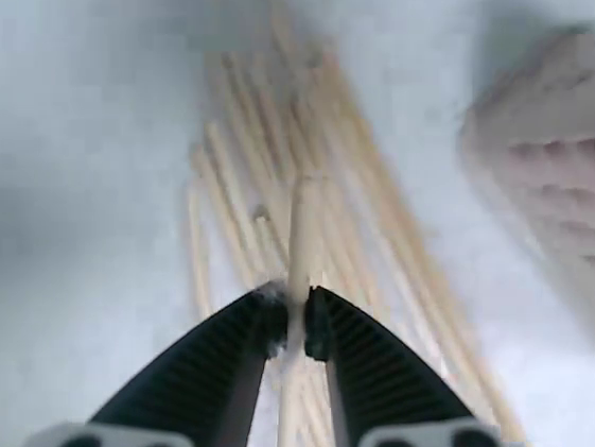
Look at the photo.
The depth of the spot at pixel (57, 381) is 18.0 centimetres.
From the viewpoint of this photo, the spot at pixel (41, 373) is 18.0 centimetres away.
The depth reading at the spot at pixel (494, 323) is 18.9 centimetres.
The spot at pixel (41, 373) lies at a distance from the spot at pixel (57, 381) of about 0.6 centimetres.
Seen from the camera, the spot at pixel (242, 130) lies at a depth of 17.9 centimetres.
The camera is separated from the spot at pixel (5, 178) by 17.6 centimetres.
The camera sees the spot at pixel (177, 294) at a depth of 18.3 centimetres.
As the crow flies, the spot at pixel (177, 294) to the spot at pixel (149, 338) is 1.9 centimetres.
